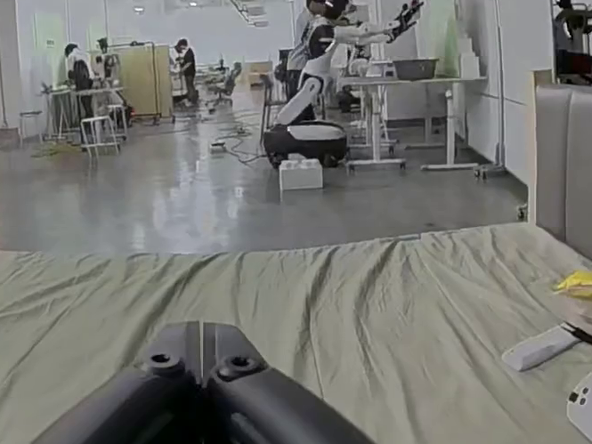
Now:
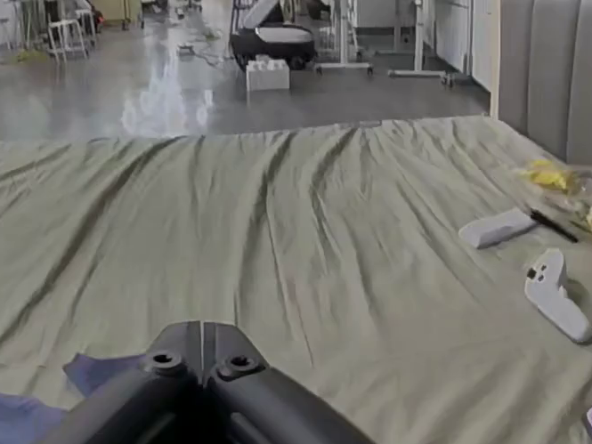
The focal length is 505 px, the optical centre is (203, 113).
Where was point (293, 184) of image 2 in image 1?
[336, 308]
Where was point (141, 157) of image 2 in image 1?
[182, 276]
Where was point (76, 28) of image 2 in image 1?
[108, 123]
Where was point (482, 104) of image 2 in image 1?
[516, 197]
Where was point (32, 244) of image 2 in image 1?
[76, 370]
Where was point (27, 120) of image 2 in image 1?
[58, 215]
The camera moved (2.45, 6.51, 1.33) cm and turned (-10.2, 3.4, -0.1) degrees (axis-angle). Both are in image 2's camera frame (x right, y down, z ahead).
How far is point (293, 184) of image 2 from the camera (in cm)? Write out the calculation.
Match in image 1: (336, 308)
Lens distortion: too large to triangulate
Estimated depth ≈ 88.8 cm
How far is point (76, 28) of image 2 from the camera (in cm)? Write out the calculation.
Match in image 1: (108, 123)
Lens distortion: small
With the camera's turn undone = (108, 123) rotated by (10.2, -3.4, 0.1) degrees = (75, 32)
Shift in y = 32 − 28 = 4 px, too small to triangulate
Estimated depth ≈ 598.8 cm
